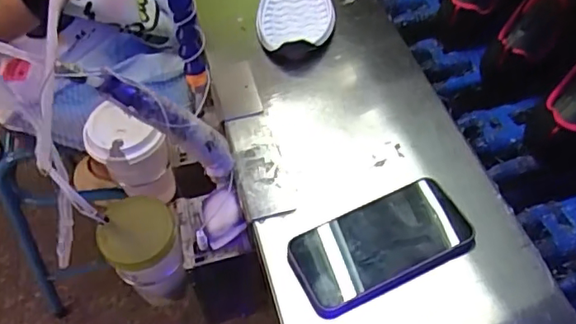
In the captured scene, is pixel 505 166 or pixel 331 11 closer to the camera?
pixel 505 166

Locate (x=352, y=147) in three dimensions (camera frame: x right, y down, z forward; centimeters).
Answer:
(7.0, -1.6, 59.0)

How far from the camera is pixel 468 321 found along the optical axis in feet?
1.614

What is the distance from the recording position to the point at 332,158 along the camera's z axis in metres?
0.579

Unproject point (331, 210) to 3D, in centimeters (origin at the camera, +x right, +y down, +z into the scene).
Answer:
(4.2, 4.7, 52.8)

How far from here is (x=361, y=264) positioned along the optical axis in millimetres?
488

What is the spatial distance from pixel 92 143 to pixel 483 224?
43.0 centimetres

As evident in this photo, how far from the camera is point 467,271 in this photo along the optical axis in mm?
496

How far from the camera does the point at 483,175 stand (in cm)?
55.6

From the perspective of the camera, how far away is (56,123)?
80.9 cm

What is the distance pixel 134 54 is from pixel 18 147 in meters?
0.247

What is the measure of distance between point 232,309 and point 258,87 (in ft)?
0.881

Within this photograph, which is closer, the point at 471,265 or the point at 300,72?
the point at 471,265

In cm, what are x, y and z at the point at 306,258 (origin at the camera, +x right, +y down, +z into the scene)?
(1.7, 8.7, 49.9)

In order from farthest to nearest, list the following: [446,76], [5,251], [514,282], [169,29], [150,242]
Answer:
[5,251], [169,29], [446,76], [150,242], [514,282]

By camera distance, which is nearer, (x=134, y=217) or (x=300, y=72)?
(x=134, y=217)

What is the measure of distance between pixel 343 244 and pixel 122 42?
0.526 metres

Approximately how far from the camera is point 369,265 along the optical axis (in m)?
0.486

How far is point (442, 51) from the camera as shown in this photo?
28.97 inches

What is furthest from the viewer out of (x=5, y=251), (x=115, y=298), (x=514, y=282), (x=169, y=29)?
(x=5, y=251)

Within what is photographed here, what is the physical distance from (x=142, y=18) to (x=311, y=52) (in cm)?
28.9

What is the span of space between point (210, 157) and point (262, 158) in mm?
60

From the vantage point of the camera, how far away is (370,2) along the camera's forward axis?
0.754 m
